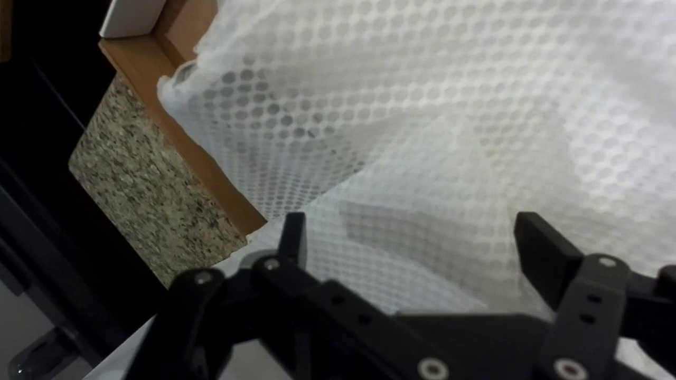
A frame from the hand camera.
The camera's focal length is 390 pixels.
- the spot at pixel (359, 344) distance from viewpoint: 0.08 m.
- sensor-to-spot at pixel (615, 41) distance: 0.13 m.
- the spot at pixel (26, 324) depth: 1.35 m.
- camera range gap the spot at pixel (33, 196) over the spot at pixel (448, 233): 0.95 m.
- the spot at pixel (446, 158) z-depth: 0.16 m.
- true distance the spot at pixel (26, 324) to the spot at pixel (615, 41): 1.77 m.
